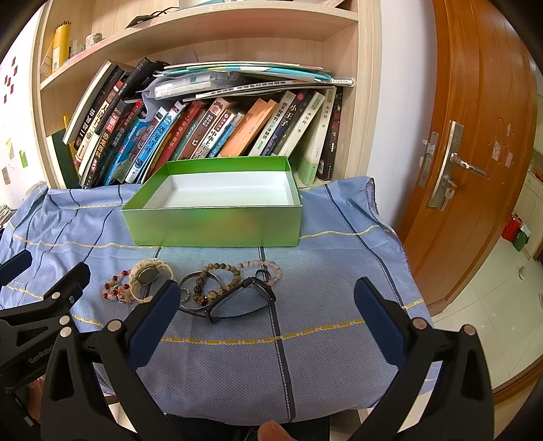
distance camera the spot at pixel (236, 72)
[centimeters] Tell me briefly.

Its depth is about 30.1 centimeters.

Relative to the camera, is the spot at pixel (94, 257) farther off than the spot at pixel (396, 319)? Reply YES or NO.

YES

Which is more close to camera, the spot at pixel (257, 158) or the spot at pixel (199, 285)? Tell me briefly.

The spot at pixel (199, 285) is nearer.

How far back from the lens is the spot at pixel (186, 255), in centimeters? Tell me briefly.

Roughly 29.7 centimeters.

